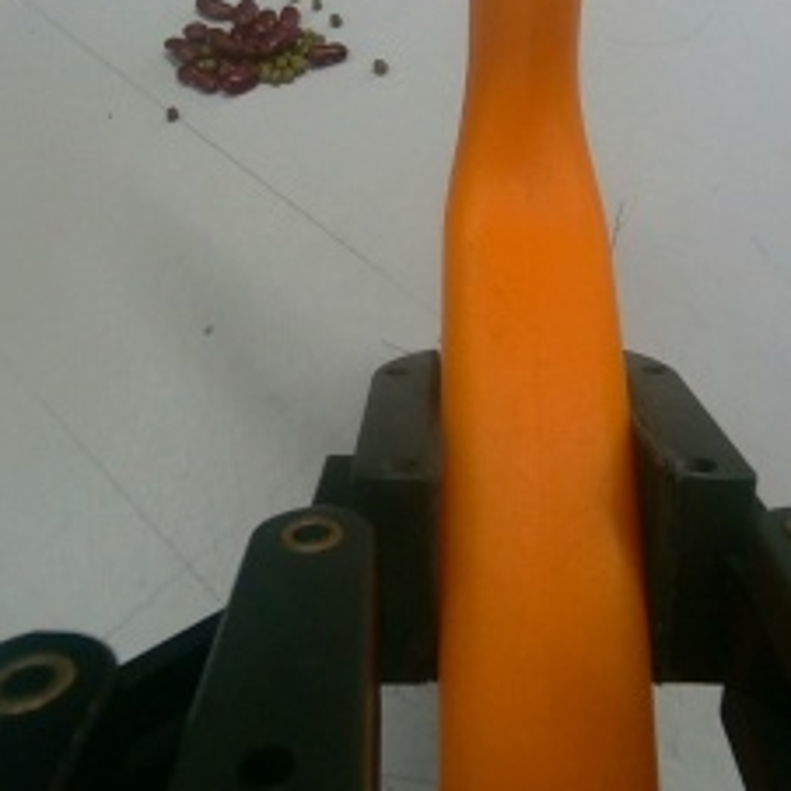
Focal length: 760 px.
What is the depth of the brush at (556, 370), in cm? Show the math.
True span ≈ 2.2 cm
Opposite edges: (443, 374), (625, 369)
Apparent span = sqrt((625 - 443)^2 + (374 - 369)^2) = 182 px
Depth = focal length * true span / apparent span = 760 * 2.2 / 182 = 9.2 cm
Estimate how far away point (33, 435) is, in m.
0.20
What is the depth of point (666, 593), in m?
0.08
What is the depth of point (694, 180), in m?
0.24
